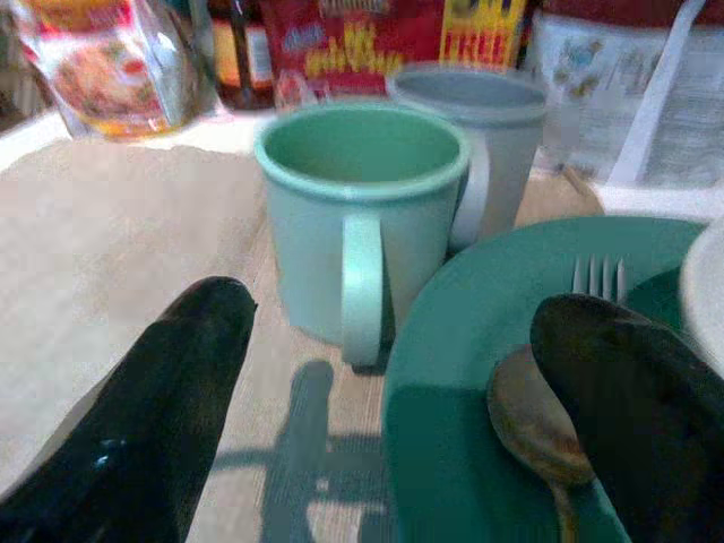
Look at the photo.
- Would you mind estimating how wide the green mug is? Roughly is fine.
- 7 cm.
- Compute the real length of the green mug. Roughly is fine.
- 10 cm.
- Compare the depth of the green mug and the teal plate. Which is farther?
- The green mug.
